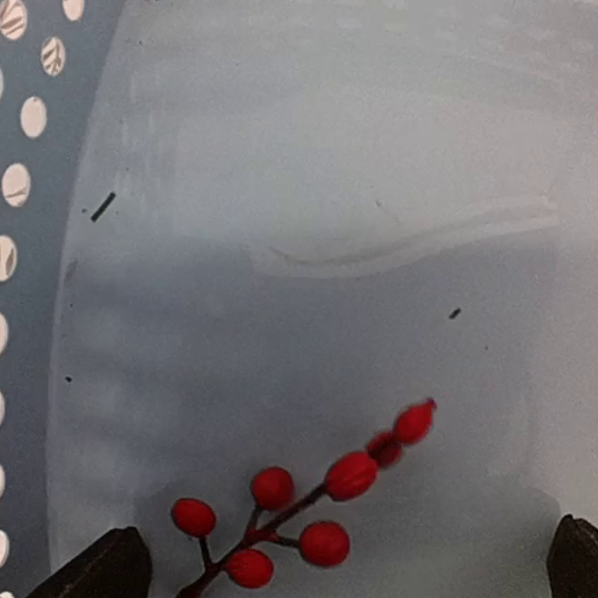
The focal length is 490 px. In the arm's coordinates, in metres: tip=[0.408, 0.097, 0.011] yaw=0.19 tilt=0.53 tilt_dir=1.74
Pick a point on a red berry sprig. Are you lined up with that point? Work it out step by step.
Red berry sprig: pixel (325, 545)
Spot straight below the gripper: (346, 557)
Error right in the picture ≈ -0.005 m
Error up in the picture ≈ 0.003 m
Picture right, in the arm's axes = (cos(yaw), sin(yaw)) = (cos(0.19), sin(0.19)) = (0.982, 0.189)
Picture up, in the arm's axes = (-sin(yaw), cos(yaw)) = (-0.189, 0.982)
Move = error right × picture right + error up × picture up = -0.005 × (0.982, 0.189) + 0.003 × (-0.189, 0.982) = (-0.005, 0.002) m
Goal = tip + move = (0.408, 0.097) + (-0.005, 0.002) = (0.403, 0.099) m
Distance to move = √((-0.005)² + 0.002²) = 0.005 m
Lined up (within 0.02 m)? 0.005 < 0.02, so yes
